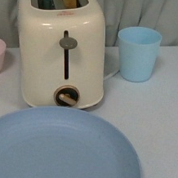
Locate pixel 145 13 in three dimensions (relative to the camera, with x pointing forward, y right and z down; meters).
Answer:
(0.673, 0.114, -0.154)

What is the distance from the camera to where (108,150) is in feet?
1.480

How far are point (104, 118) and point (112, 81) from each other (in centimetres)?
10.9

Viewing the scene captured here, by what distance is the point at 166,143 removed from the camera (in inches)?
19.28

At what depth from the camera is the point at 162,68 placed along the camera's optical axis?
660 millimetres

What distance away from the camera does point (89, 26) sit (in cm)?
45.9

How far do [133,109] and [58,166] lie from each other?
0.179 metres

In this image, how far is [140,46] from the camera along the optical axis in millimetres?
566

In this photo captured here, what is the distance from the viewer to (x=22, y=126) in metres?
0.474

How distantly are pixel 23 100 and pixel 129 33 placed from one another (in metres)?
0.238

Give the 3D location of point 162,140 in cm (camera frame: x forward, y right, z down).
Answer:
(49.4, 10.5, 7.4)

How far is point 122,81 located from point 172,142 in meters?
0.163

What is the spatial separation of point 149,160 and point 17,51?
0.376 metres

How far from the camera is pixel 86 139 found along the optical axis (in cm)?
47.0

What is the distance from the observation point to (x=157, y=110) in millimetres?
552

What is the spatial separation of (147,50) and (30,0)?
21.6cm

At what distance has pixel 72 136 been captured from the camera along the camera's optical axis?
0.473 metres

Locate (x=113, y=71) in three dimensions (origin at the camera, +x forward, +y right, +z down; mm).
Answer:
(634, 46, -34)
